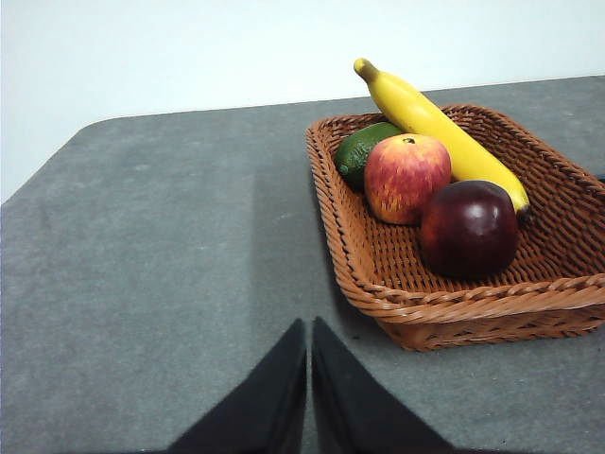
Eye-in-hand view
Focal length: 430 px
required jaw opening for the plum:
6 cm
spatial distance the banana located at (435, 123) to the plum located at (470, 228):
16 cm
the wicker basket observed depth:
22 cm
closer to camera (the red-orange apple vs the banana):
the red-orange apple
